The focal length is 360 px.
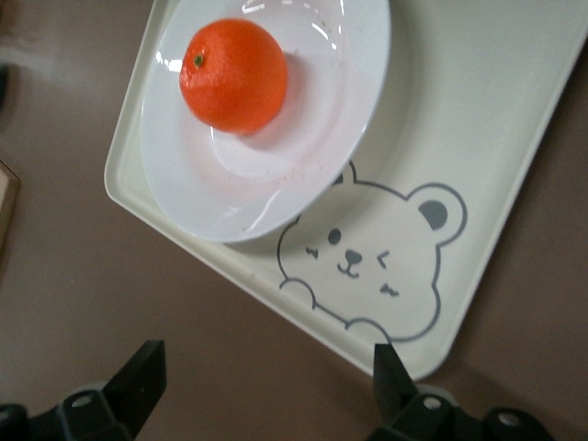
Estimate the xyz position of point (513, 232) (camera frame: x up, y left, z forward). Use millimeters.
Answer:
(-5, -105, 170)

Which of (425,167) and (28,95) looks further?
(28,95)

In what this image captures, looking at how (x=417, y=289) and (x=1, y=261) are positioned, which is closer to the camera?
(x=417, y=289)

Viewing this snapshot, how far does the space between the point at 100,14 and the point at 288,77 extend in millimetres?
359

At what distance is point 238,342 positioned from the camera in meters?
0.26

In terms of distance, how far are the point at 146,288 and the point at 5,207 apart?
0.40 m

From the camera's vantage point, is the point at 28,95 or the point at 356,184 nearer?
the point at 356,184

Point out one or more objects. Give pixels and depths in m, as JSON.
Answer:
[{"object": "cream bear-printed tray", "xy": [496, 164], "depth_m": 0.174}, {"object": "white plate", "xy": [275, 183], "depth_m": 0.249}, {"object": "orange", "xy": [234, 76], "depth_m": 0.219}]

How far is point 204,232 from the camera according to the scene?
248 millimetres

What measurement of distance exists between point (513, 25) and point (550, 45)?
0.02 m

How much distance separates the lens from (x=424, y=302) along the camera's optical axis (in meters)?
0.18

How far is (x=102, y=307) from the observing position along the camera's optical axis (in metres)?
0.38

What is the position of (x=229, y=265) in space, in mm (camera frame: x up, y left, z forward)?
(-33, 52, 274)

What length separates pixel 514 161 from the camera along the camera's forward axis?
169 mm

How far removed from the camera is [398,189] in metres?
0.20

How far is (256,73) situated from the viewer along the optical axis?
0.22 meters

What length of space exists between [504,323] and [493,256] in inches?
1.26

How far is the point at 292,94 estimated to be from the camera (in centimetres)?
25.7
